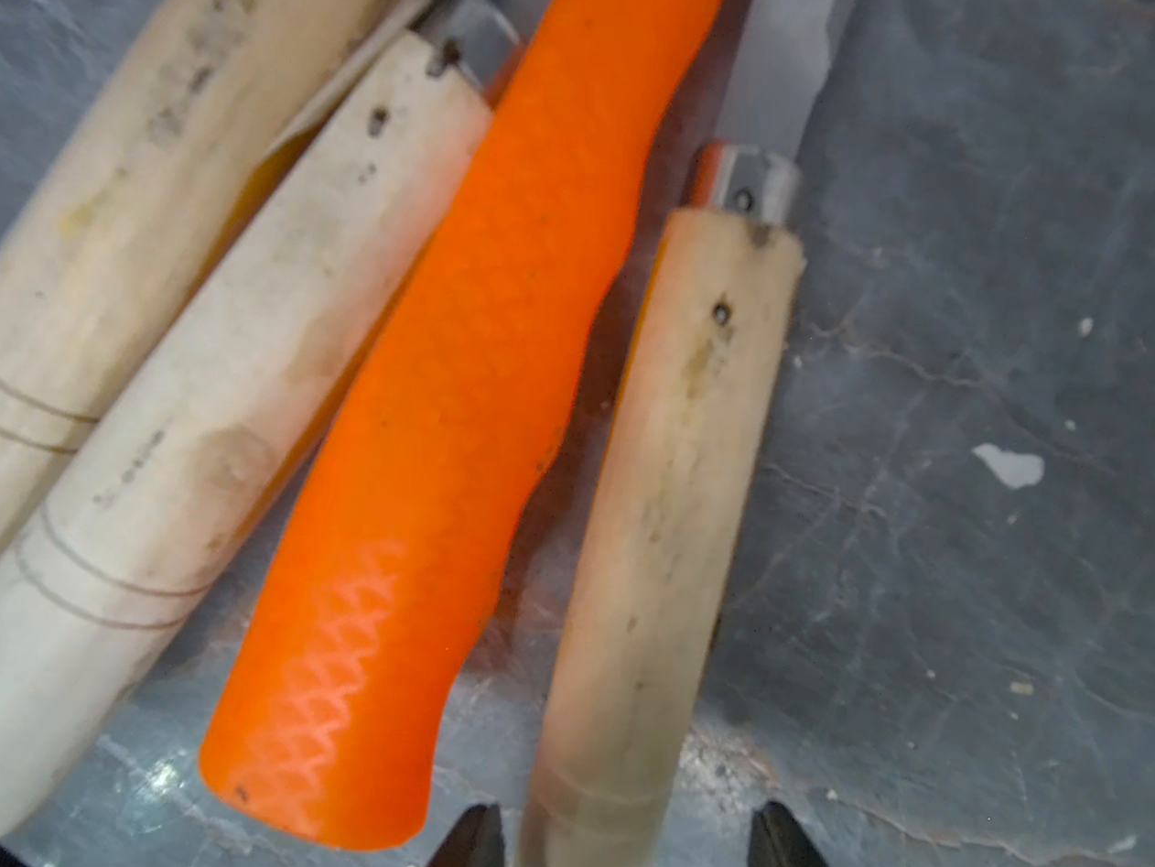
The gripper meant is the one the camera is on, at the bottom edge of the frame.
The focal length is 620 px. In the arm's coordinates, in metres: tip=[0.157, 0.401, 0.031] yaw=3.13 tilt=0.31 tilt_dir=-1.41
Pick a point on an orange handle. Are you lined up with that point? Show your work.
Orange handle: pixel (378, 600)
Spot straight below the gripper: (631, 838)
Offset right in the picture ~ -0.031 m
Offset up in the picture ~ 0.040 m
Picture right, in the arm's axes = (cos(yaw), sin(yaw)) = (cos(3.13), sin(3.13)) = (-1.000, 0.012)
Picture up, in the arm's axes = (-sin(yaw), cos(yaw)) = (-0.012, -1.000)
Move = offset right * picture right + offset up * picture up = -0.031 * (-1.000, 0.012) + 0.040 * (-0.012, -1.000) = (0.031, -0.040) m
Goal = tip + move = (0.157, 0.401) + (0.031, -0.040) = (0.188, 0.361) m
Distance to move = sqrt(0.031**2 + (-0.040)**2) = 0.051 m
Lined up (within 0.02 m)? 0.051 >= 0.02, so no
